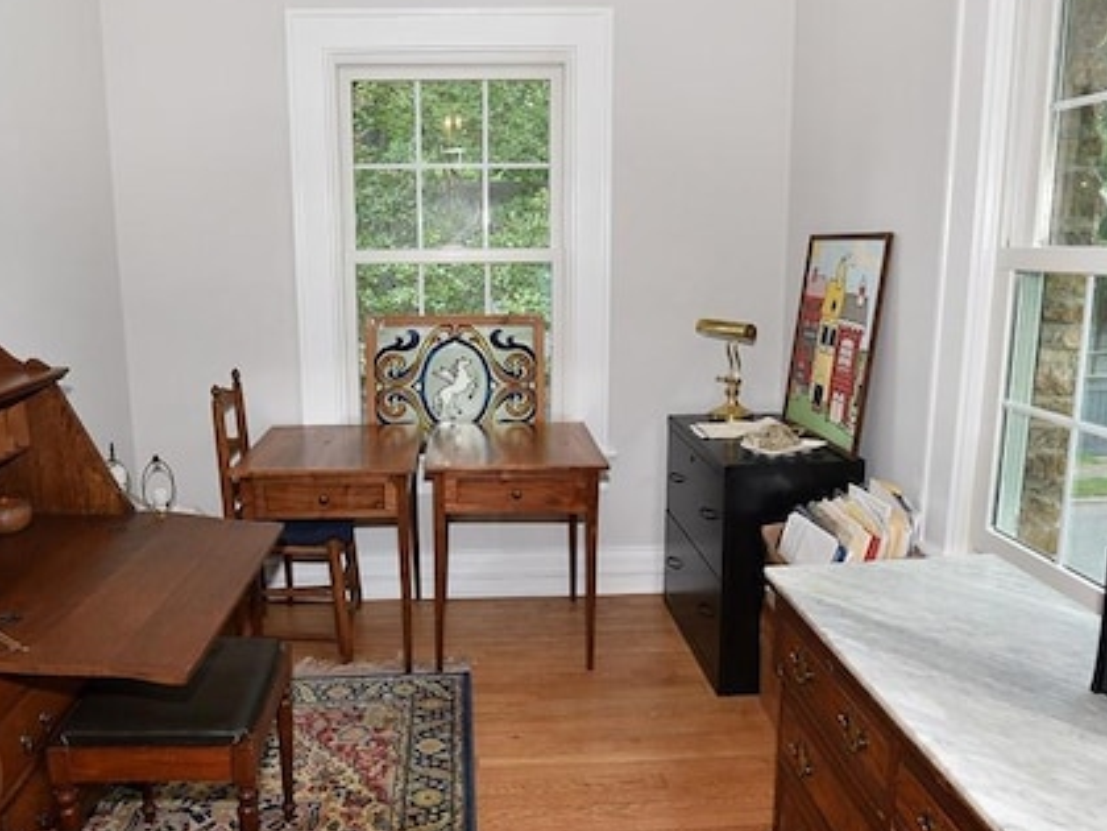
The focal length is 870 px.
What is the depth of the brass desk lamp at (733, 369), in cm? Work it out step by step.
Endpoints: (730, 319), (717, 419)
Real size ≈ 36.0 cm
Size in the image = √((730 − 717)² + (419 − 319)²) = 101 px
Depth = focal length × real size / size in the image = 870 × 36.0 / 101 = 310.1 cm
